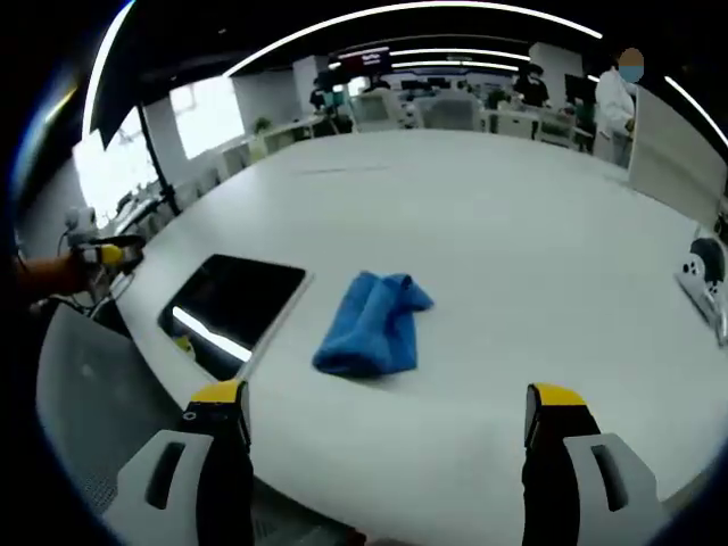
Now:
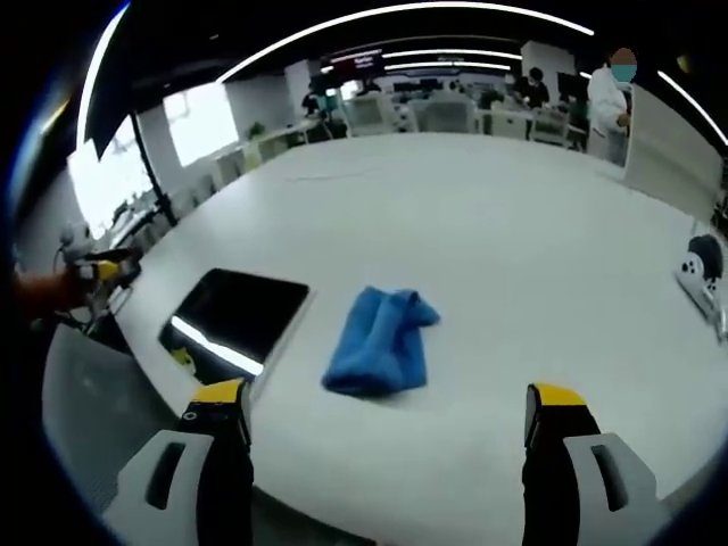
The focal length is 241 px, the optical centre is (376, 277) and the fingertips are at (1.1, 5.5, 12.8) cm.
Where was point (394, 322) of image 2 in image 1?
[386, 305]
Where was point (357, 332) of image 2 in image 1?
[350, 314]
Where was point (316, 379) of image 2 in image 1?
[308, 359]
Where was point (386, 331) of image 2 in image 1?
[378, 313]
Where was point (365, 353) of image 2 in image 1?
[357, 333]
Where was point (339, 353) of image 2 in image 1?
[331, 333]
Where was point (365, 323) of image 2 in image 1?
[358, 305]
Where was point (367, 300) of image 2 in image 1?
[362, 284]
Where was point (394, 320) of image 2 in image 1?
[387, 303]
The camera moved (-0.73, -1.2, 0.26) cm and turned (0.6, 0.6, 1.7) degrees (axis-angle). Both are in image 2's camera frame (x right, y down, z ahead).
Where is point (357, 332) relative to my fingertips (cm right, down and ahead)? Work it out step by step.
Match in image 1: (350, 314)
Lens distortion: small
With the camera's turn undone = (350, 314) rotated by (-0.6, -0.6, -1.7) degrees = (349, 317)
Parallax in y = 317 - 332 = -15 px
Pixels from centre = 317 - 277 = 40 px
Depth = (focal length × move down - pixels from centre × move ahead) / parallax = (241 × (-1.2) - 40 × 0.26) / (-15) = (-289.2 - 10.4) / (-15) = -299.6 / (-15) = 20.0 cm
Right of the camera = (x - centre x) × depth / focal length = (357 - 376) × 20.0 / 241 = -1.6 cm
Down from the camera = (y - centre y) × depth / focal length = (332 - 277) × 20.0 / 241 = 4.6 cm
Offset = (right, down, depth) - fingertips = (-1.6, 4.6, 20.0) - (1.1, 5.5, 12.8) = (-2.7, -0.9, 7.2) cm
Between the fingers? no
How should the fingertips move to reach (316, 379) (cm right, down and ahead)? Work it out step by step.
Match in image 1: (308, 359)
Lens distortion: too large to triangulate
Estimated depth ≈ 18.6 cm
Right of the camera ≈ -5.1 cm
Down from the camera ≈ 8.6 cm
Offset = (right, down, depth) - fingertips = (-5.1, 8.6, 18.6) - (1.1, 5.5, 12.8) = (-6.2, 3.1, 5.8) cm
Between the fingers? no
